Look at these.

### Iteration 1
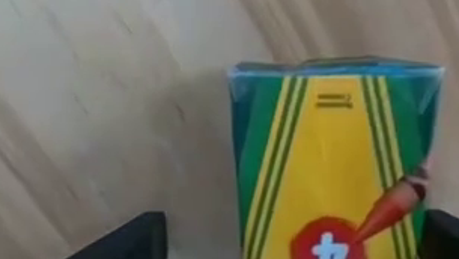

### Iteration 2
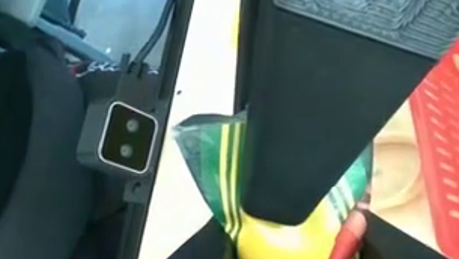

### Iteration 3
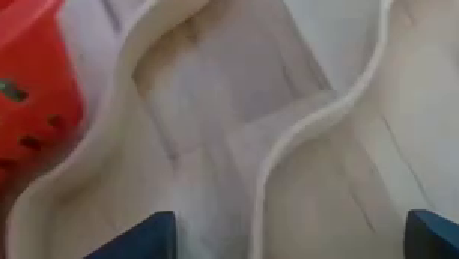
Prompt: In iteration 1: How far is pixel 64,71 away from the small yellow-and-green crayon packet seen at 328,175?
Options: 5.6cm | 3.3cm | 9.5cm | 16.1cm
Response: 5.6cm

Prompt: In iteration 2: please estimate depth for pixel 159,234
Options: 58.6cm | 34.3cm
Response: 34.3cm

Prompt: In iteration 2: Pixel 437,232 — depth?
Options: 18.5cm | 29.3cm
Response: 18.5cm

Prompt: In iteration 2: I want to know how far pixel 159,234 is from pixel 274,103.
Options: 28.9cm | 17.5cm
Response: 28.9cm

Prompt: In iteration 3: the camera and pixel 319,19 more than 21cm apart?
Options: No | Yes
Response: No

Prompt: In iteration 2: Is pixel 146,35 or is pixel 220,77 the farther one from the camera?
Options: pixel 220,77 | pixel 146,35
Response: pixel 146,35

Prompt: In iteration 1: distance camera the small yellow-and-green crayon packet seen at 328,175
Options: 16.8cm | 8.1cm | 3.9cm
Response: 8.1cm

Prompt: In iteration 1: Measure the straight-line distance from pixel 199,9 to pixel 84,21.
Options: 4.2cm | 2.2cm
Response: 2.2cm

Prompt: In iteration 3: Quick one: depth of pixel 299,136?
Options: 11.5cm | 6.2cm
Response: 11.5cm

